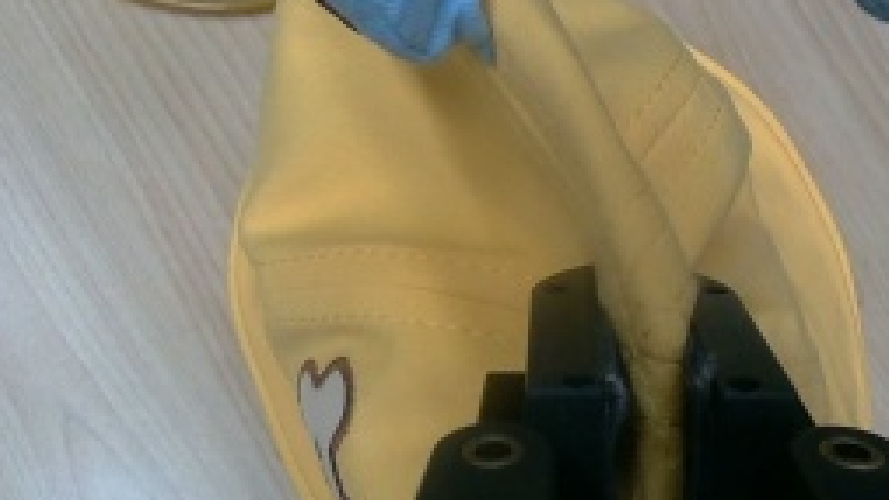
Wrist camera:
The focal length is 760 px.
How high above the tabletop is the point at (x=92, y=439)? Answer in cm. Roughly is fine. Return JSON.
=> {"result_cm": 0}
